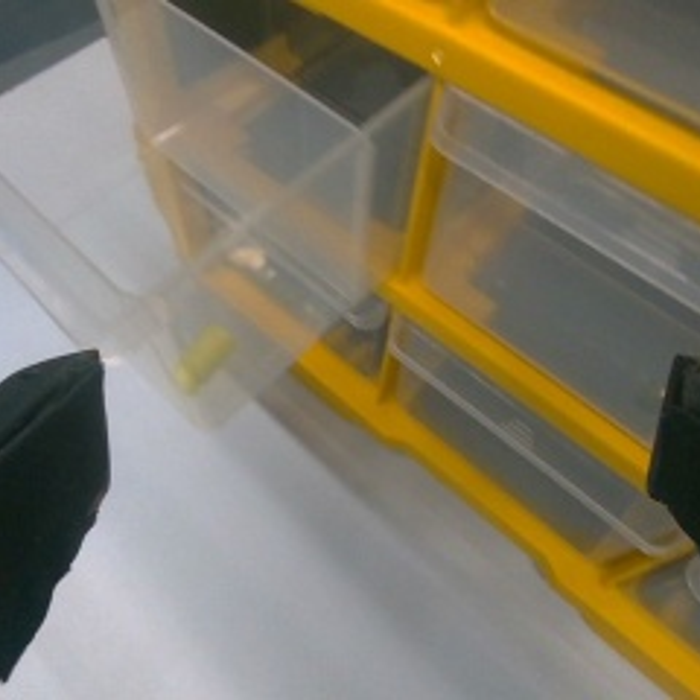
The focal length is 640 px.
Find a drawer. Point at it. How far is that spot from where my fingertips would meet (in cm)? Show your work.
Where the fingertips would meet: at (364, 386), depth ~ 11.2 cm
Drawer: at (605, 517), depth ~ 20.5 cm
Ahead = object depth - fingertip depth = 20.5 - 11.2 = 9.3 cm
Right of the fingertips ~ 8.6 cm
Down from the fingertips ~ 4.8 cm
Straight-line distance = sqrt(ahead**2 + right**2 + down**2) = sqrt(9.3**2 + 8.6**2 + 4.8**2) = 13.5 cm
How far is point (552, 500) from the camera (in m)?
0.245
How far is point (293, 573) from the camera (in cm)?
28.6
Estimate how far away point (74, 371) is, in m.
0.083
